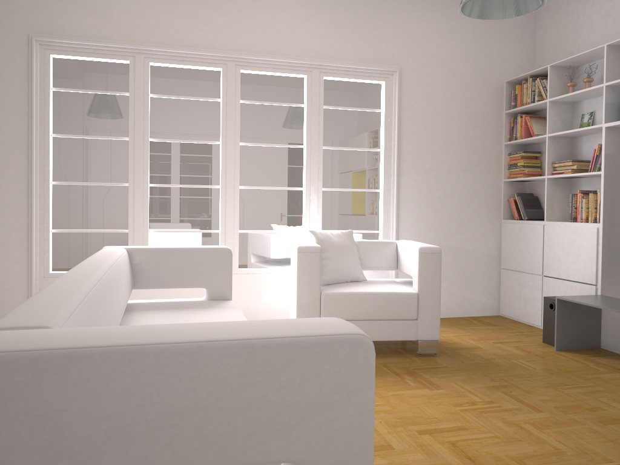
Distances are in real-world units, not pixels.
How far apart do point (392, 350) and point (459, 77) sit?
294 centimetres

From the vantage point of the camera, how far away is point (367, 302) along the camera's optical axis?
3.97m

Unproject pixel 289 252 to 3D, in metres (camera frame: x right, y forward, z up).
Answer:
(-0.19, 5.14, -0.30)

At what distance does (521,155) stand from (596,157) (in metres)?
1.01

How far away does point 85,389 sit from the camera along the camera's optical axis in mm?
973

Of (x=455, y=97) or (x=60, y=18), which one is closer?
(x=60, y=18)

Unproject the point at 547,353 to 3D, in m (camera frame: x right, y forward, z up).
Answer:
(1.85, 4.19, -1.03)

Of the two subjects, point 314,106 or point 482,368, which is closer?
point 482,368

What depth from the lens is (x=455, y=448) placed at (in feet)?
8.20

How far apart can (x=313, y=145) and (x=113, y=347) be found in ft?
14.0

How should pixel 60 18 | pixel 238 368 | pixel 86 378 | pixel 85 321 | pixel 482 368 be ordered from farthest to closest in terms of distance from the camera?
1. pixel 60 18
2. pixel 482 368
3. pixel 85 321
4. pixel 238 368
5. pixel 86 378

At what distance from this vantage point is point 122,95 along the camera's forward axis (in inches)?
185

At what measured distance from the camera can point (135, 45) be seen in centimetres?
466

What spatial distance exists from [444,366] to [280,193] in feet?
7.23

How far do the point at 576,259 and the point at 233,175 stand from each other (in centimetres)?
311

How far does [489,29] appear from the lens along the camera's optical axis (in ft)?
18.4

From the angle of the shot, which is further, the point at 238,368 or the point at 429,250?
the point at 429,250

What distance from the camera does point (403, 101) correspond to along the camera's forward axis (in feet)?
17.6

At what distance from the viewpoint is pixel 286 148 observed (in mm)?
5108

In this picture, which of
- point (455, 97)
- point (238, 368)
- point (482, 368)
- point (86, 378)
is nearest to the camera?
point (86, 378)

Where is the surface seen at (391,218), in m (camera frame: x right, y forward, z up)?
(0.81, 5.34, 0.02)

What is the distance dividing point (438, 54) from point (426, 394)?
3.58 m

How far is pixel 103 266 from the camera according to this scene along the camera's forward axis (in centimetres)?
223
